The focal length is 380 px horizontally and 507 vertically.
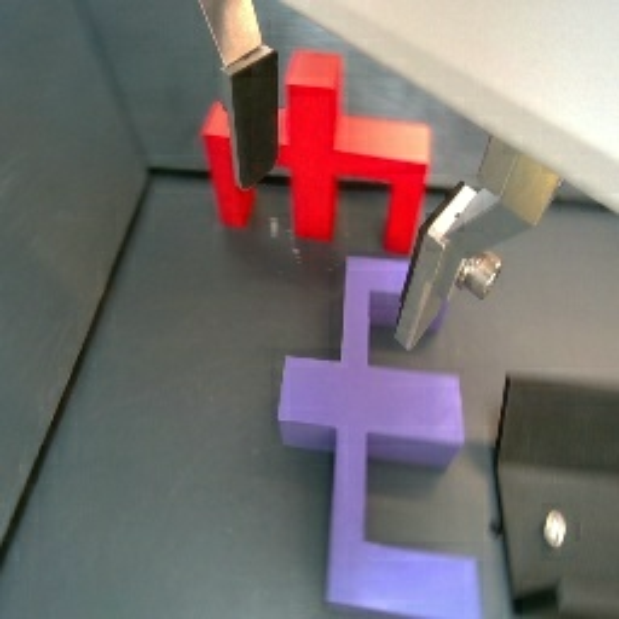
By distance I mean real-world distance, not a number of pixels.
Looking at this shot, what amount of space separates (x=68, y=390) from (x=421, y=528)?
235mm

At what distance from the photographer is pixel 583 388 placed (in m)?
0.201

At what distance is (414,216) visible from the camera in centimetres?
27.2

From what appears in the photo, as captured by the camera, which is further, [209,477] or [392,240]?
[392,240]

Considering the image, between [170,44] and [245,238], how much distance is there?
14.7 centimetres

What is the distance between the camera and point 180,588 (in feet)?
0.658

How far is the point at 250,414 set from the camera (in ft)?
0.797

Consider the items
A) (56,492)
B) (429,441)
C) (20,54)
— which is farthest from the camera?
(20,54)

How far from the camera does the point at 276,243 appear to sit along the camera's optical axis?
0.307m

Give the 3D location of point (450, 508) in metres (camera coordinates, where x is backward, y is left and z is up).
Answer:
(-0.214, -0.084, -0.084)

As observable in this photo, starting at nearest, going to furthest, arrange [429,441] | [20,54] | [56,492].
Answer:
[429,441] < [56,492] < [20,54]

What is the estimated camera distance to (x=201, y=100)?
331 millimetres

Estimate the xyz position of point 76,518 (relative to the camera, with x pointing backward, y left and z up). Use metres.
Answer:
(-0.218, 0.131, -0.090)

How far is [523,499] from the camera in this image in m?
0.208

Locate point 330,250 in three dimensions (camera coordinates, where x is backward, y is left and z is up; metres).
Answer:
(-0.301, -0.022, 0.037)

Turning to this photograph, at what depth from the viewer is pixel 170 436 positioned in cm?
23.8

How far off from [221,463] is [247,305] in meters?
0.089

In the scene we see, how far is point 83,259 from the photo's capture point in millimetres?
276

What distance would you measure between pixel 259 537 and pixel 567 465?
0.176 m

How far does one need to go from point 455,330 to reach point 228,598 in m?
0.192

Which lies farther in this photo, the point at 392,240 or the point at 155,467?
the point at 392,240

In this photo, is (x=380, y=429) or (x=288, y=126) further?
(x=288, y=126)

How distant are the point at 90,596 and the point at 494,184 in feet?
0.778
